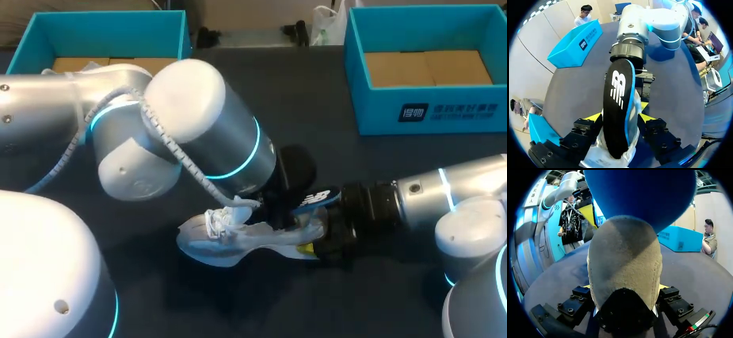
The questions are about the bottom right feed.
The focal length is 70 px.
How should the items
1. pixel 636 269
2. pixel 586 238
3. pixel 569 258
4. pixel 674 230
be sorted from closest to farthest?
1. pixel 636 269
2. pixel 569 258
3. pixel 674 230
4. pixel 586 238

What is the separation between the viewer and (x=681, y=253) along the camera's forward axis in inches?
12.69

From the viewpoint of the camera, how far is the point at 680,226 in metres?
1.863

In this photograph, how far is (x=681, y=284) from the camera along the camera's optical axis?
0.137 metres

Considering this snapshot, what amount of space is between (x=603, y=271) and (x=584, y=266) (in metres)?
0.218

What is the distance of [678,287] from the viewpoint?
0.431 ft

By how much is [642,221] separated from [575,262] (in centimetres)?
30.3

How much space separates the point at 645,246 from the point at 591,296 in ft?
0.271

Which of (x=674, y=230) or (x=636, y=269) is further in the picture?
(x=674, y=230)

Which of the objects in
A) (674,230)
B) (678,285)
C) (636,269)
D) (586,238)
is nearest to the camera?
(636,269)

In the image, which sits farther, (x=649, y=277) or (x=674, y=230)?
(x=674, y=230)

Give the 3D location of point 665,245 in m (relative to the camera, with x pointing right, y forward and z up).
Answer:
(0.266, 0.440, 0.069)

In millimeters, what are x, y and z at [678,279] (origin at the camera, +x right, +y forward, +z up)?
(141, 155, -64)

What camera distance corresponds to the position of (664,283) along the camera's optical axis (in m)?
0.152

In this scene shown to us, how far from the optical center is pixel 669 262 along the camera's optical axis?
244mm

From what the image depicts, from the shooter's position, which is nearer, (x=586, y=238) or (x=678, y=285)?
(x=678, y=285)

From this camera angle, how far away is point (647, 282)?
60 millimetres

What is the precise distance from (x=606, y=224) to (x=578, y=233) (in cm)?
129.1

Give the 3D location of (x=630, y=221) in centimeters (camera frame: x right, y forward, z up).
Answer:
(0.4, 6.0, 3.0)

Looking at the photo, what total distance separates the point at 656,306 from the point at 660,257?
6.2cm

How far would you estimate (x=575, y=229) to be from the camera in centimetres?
94.5

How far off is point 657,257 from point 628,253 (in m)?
0.028

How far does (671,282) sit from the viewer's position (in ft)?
0.493
